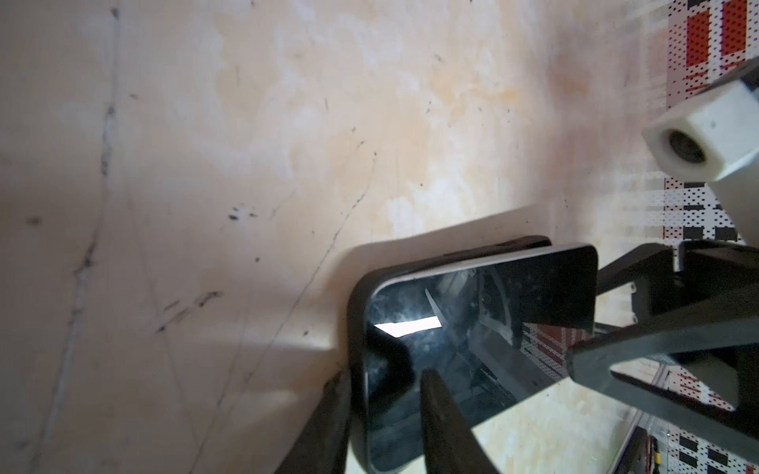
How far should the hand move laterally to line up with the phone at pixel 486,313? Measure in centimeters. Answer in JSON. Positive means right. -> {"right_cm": 4.5}
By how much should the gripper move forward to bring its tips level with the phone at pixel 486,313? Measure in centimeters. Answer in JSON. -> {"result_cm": 2.8}
